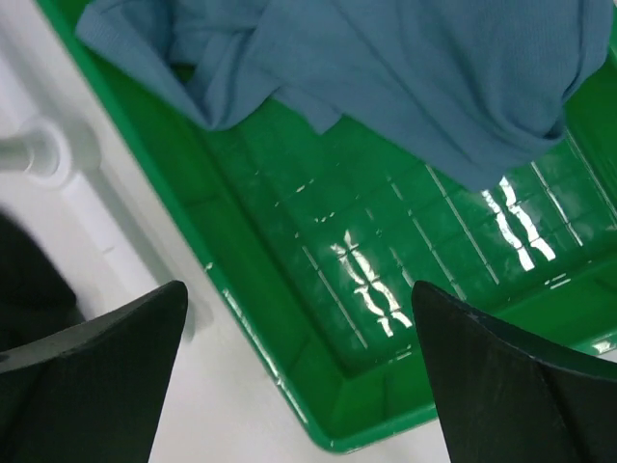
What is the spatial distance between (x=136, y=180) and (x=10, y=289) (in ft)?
0.55

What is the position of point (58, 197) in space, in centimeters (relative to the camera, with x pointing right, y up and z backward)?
(-21.3, 3.2, -31.9)

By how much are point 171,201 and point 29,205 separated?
19.1cm

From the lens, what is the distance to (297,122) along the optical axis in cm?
26.0

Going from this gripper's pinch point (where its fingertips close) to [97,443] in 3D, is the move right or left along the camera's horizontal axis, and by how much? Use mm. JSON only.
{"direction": "left", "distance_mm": 44}

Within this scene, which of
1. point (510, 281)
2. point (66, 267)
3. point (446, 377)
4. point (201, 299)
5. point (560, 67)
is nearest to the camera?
point (446, 377)

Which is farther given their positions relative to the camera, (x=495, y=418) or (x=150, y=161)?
(x=150, y=161)

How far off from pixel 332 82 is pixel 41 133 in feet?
0.71

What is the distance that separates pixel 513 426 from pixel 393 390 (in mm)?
180

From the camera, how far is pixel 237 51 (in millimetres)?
241

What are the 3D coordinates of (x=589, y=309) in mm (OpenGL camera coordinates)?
(159, -42, -211)

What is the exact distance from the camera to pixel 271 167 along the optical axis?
0.27 metres

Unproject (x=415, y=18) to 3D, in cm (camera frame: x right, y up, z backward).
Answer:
(5.4, 10.9, -18.9)

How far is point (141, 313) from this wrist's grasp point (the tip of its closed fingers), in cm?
6.1

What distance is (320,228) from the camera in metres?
0.27

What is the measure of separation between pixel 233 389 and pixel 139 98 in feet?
0.77

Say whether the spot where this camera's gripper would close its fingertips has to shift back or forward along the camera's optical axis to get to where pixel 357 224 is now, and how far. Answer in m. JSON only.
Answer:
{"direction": "forward", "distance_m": 0.116}

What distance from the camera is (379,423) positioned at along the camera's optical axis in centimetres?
22.7

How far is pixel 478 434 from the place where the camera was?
9.4 centimetres

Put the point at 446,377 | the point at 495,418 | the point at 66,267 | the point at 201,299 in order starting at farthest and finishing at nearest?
the point at 66,267 > the point at 201,299 > the point at 446,377 > the point at 495,418

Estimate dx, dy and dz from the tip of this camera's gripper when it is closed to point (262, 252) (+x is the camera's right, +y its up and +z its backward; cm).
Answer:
(-3.0, 0.7, -12.9)

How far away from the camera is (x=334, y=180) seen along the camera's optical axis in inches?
10.34

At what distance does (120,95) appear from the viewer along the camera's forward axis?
0.23 m

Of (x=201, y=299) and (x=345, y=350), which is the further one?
(x=201, y=299)

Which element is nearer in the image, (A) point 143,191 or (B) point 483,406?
(B) point 483,406

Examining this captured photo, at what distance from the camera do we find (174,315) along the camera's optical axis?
133mm

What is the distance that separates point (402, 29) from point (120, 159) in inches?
9.01
